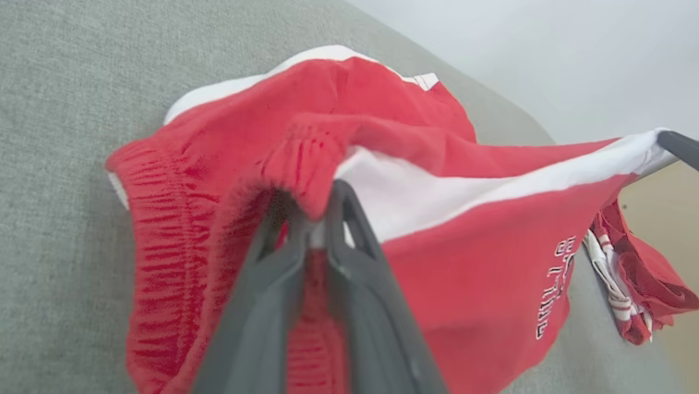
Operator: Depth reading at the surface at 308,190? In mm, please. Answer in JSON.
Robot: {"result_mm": 89}
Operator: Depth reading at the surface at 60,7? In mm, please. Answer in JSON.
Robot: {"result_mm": 172}
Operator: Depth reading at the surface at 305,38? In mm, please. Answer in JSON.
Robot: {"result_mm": 308}
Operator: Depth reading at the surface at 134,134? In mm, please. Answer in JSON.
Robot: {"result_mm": 171}
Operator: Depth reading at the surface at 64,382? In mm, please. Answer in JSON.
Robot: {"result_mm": 127}
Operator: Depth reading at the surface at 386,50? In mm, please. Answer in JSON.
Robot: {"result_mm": 406}
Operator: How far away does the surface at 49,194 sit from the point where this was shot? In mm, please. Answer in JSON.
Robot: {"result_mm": 140}
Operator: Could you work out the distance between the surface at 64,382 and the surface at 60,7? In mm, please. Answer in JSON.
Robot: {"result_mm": 148}
